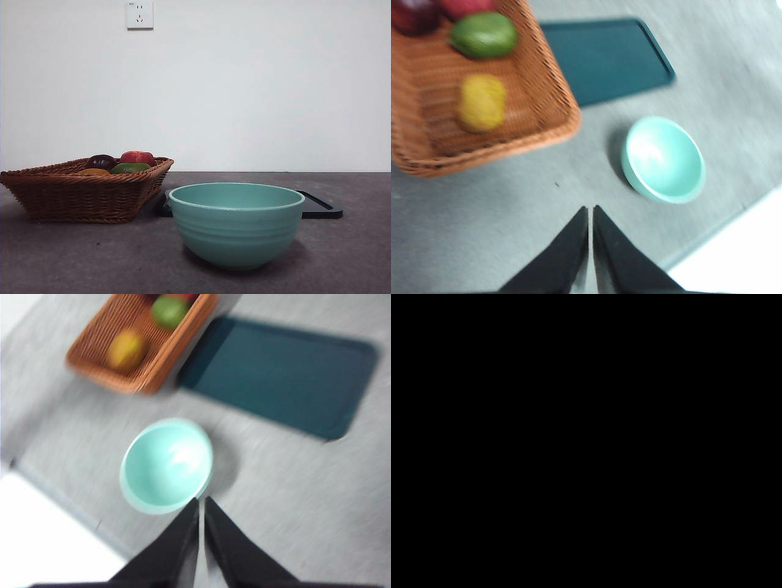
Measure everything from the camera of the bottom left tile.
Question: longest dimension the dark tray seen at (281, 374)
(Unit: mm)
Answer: 268 mm

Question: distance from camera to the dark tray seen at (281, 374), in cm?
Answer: 40.4 cm

